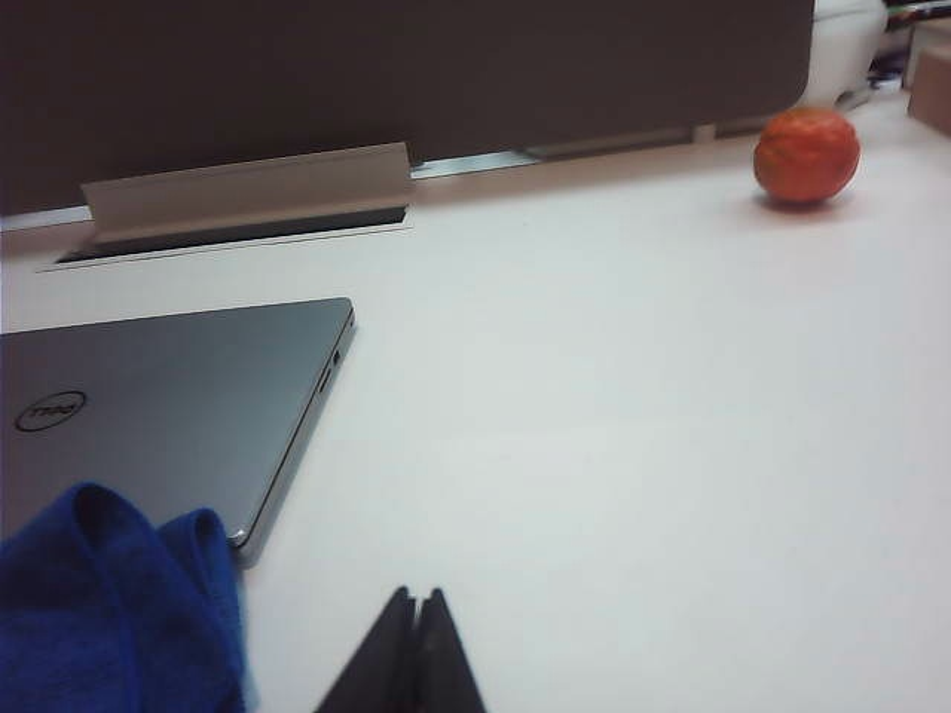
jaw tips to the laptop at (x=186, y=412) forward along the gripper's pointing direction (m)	0.24
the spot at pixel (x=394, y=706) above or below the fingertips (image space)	below
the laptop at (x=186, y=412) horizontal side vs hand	left
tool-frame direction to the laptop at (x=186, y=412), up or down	down
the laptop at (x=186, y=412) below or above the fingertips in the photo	above
